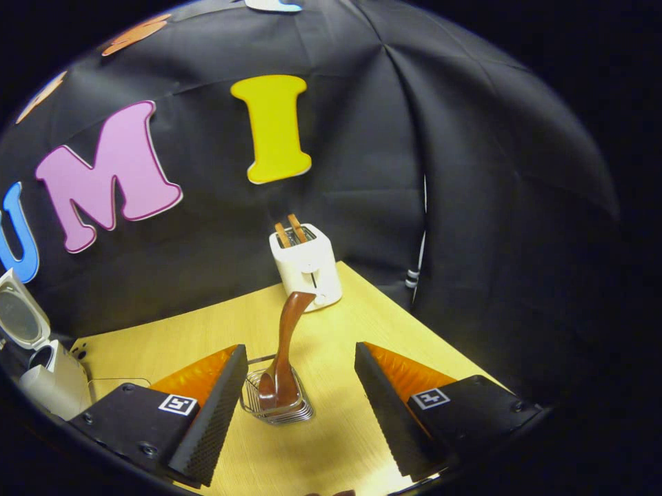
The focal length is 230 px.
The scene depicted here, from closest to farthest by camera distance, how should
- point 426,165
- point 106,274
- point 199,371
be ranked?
point 199,371
point 106,274
point 426,165

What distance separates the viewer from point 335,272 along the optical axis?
49.2 centimetres

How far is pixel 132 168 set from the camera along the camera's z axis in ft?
0.908

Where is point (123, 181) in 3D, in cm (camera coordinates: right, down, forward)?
(-40.7, -16.3, 27.8)

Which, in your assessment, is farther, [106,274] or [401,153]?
[401,153]

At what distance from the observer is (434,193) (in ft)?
1.711

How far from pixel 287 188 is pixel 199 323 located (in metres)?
0.454

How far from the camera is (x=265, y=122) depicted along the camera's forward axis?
39.5 cm

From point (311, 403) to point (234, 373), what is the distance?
0.261 metres

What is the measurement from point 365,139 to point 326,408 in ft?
2.128

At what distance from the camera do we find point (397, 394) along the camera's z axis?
0.077m

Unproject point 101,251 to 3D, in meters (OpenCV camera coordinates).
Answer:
(-0.519, 0.003, 0.300)

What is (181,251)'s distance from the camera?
1.390ft

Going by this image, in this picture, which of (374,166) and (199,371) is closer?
(199,371)

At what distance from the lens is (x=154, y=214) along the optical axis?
1.158ft

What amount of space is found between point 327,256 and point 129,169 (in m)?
0.477

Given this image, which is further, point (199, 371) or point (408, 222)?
point (408, 222)

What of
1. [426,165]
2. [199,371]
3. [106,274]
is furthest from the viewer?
[426,165]

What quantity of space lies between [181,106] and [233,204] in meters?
0.289

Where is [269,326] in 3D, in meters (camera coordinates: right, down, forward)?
(-0.133, 0.202, 0.452)

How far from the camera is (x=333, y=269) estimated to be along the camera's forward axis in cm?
48.6

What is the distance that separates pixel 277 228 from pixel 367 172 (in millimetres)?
288

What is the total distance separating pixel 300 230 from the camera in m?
0.513
